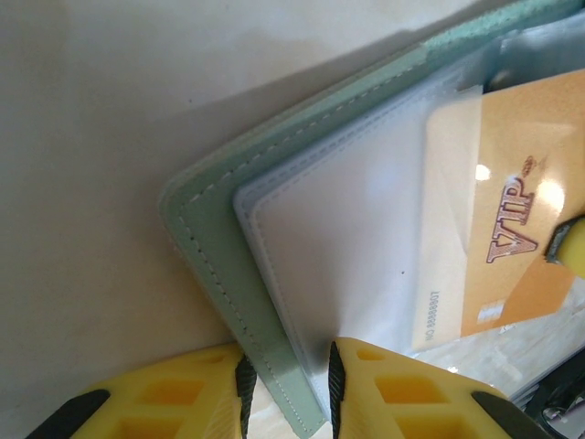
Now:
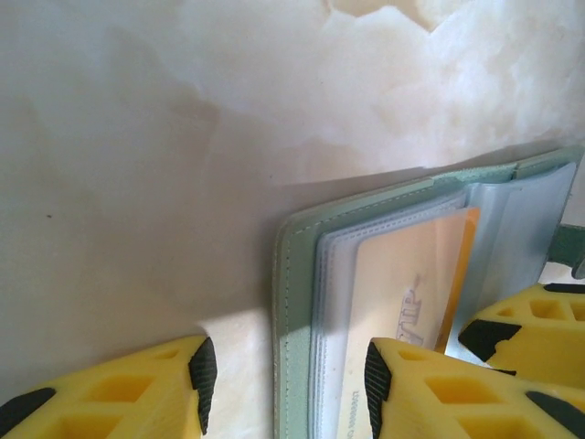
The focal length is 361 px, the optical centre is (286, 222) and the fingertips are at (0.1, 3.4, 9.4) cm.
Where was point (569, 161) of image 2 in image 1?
out of view
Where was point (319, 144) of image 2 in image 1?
[263, 32]
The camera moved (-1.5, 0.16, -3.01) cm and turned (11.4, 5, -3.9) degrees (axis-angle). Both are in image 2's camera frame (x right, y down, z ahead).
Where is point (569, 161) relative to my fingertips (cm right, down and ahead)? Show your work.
In image 1: out of view, so can't triangulate
Estimated depth ≈ 16.1 cm
Right of the camera ≈ 12.8 cm
Down from the camera ≈ -2.8 cm
From the fingertips = (right, down, depth) − fingertips = (12.8, -2.8, 16.1) − (0.1, 3.4, 9.4) = (12.7, -6.2, 6.7) cm
Would closing now pinch that exact spot? no
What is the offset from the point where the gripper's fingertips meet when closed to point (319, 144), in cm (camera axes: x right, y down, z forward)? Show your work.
In image 1: (263, 32)
Lens distortion: small
Without the rotation = (263, 32) rotated by (-11.4, -5, 3.9) degrees = (244, 113)
Parallax in x = 244 − 319 = -75 px
Pixels from centre = 244 − 286 = -42 px
Depth = (focal length × move right − pixels from centre × move ahead) / parallax = (361 × (-1.5) − (-42) × (-3.01)) / (-75) = (-541.5 − 126.42) / (-75) = -667.92 / (-75) = 8.9 cm
Right of the camera = (x − centre x) × depth / focal length = (319 − 286) × 8.9 / 361 = 0.8 cm
Down from the camera = (y − centre y) × depth / focal length = (144 − 222) × 8.9 / 361 = -1.9 cm
From the fingertips = (right, down, depth) − fingertips = (0.8, -1.9, 8.9) − (0.1, 3.4, 9.4) = (0.7, -5.3, -0.5) cm
Would closing now pinch that exact spot? no
